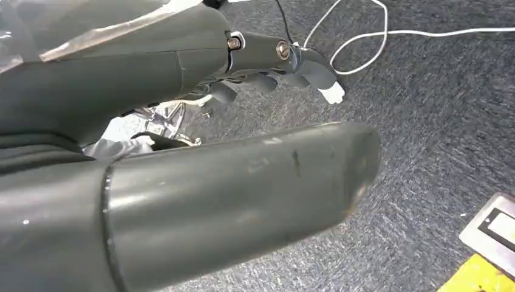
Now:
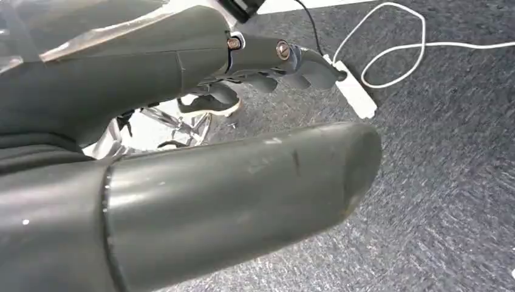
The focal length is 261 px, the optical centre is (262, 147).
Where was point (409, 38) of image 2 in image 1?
[373, 26]
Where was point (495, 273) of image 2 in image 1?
[446, 237]
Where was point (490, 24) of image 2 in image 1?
[443, 13]
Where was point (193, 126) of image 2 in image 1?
[167, 116]
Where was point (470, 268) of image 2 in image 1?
[426, 235]
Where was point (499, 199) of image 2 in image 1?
[450, 173]
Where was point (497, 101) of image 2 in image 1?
[449, 84]
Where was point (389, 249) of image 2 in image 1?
[357, 224]
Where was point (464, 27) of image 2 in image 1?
[421, 16]
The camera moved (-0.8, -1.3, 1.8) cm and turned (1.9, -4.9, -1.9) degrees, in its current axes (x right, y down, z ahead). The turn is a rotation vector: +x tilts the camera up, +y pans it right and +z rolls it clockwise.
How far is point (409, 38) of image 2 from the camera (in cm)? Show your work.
In image 1: (373, 26)
Lens distortion: small
Corrected for the turn = (373, 26) rotated by (-1.9, 4.9, 1.9) degrees = (403, 36)
Shift in x = 403 − 409 = -6 px, too small to triangulate
Estimated depth ≈ 66.2 cm
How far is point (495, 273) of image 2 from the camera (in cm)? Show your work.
In image 1: (446, 237)
Lens distortion: small
Corrected for the turn = (446, 237) rotated by (-1.9, 4.9, 1.9) degrees = (481, 260)
Shift in x = 481 − 495 = -14 px
Pixels from centre = 481 − 262 = 219 px
Depth = (focal length × move right − pixels from centre × move ahead) ÷ shift = (261 × (-0.8) − 219 × 1.8) ÷ (-14) = (-208.8 − 394.2) ÷ (-14) = -603 ÷ (-14) = 43.1 cm
